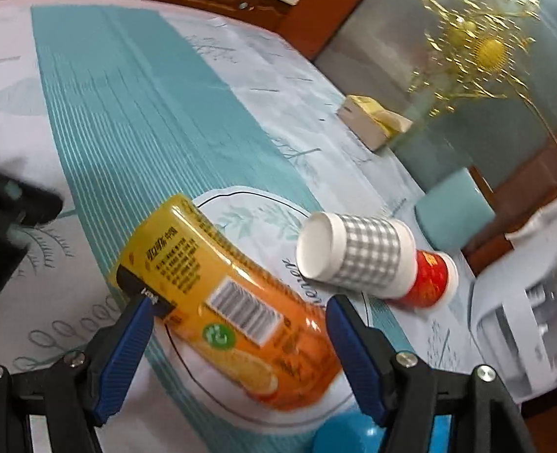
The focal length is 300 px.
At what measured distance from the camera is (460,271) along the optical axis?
505 mm

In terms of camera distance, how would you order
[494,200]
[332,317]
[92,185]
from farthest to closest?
[494,200], [92,185], [332,317]

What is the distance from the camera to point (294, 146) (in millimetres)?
363

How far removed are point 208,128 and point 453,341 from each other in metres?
0.423

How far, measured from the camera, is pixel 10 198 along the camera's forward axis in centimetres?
6.3

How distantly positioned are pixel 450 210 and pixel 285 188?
303mm

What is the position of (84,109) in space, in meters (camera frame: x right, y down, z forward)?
(-0.164, -0.101, 0.204)

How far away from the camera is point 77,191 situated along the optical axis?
0.168 metres

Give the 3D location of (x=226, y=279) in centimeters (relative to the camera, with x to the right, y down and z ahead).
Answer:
(-2.3, 2.4, 13.4)

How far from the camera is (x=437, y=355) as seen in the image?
31.5cm

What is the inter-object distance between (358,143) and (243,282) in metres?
0.435

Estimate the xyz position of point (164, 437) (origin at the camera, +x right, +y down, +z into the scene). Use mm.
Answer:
(-57, 115, 124)

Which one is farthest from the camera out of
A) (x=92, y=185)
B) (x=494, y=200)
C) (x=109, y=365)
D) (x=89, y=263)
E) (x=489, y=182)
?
(x=489, y=182)

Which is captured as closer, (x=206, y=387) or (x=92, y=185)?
(x=206, y=387)

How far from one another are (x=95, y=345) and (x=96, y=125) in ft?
0.652

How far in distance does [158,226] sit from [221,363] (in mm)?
75

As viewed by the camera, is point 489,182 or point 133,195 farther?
point 489,182

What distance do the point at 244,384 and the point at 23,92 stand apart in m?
0.287

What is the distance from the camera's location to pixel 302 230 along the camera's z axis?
0.850 feet

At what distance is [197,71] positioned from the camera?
33.9 cm

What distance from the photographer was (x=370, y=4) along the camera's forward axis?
0.543 meters

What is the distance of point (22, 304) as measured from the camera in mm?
113

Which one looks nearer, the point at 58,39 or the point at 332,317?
the point at 332,317
